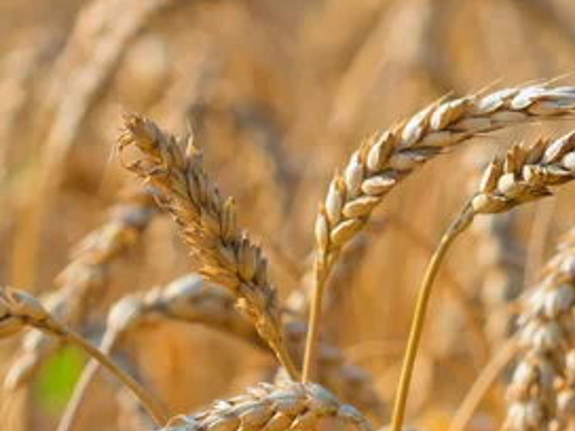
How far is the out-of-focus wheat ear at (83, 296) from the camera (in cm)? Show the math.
Endpoints: (145, 189), (6, 389)
True size: about 8.1 cm
Apparent size = sqrt((145 - 6)^2 + (389 - 189)^2) = 244 px
Focal length: about 3780 px
Distance from the camera = focal length * true size / apparent size = 3780 * 8.1 / 244 = 125.5 cm
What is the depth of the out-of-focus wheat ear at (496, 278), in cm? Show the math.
Endpoints: (492, 214), (505, 339)
True size: about 4.6 cm
Apparent size = sqrt((505 - 492)^2 + (339 - 214)^2) = 126 px
Distance from the camera = focal length * true size / apparent size = 3780 * 4.6 / 126 = 138.0 cm
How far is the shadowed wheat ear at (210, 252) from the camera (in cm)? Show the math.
Endpoints: (123, 123), (295, 369)
True size: about 8.3 cm
Apparent size = sqrt((295 - 123)^2 + (369 - 123)^2) = 300 px
Distance from the camera = focal length * true size / apparent size = 3780 * 8.3 / 300 = 104.6 cm
